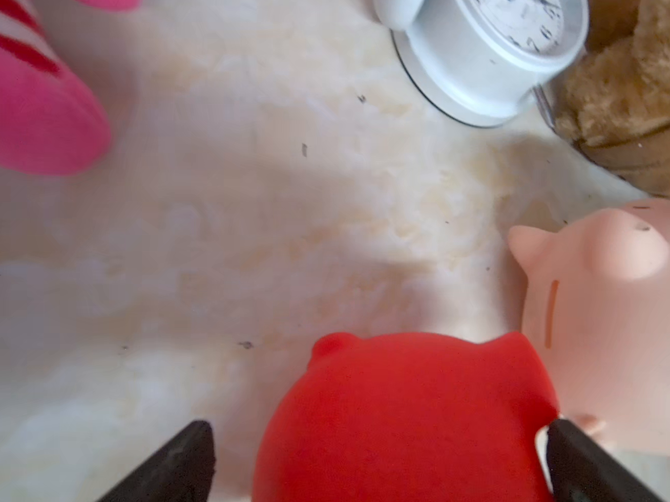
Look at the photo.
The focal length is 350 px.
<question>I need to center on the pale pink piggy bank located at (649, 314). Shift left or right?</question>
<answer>right</answer>
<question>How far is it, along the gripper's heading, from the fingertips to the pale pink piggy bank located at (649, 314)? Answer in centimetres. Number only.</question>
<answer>5.6</answer>
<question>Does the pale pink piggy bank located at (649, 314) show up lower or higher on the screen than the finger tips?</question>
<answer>higher</answer>
